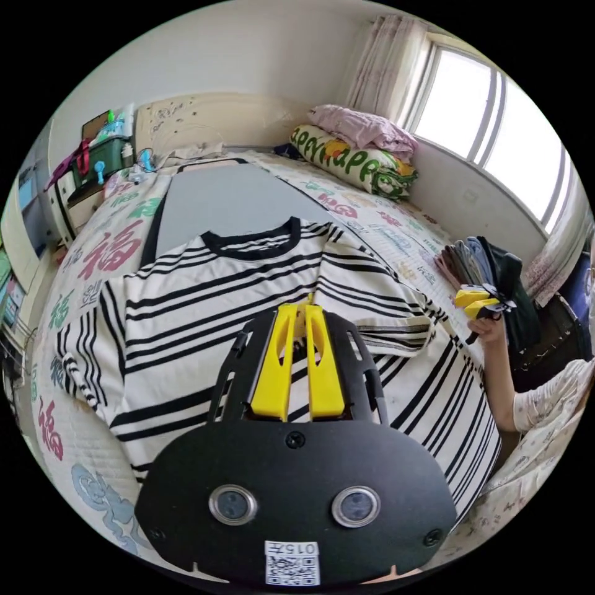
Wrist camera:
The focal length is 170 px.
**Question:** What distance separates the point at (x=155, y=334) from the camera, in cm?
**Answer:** 28.2

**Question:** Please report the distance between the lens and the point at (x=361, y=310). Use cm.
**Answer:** 42.0

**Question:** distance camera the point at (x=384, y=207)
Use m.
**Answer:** 1.236

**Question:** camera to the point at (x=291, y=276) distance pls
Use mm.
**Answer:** 435

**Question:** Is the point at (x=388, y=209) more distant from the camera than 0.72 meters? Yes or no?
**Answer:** yes

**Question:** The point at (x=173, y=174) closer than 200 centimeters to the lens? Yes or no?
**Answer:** yes

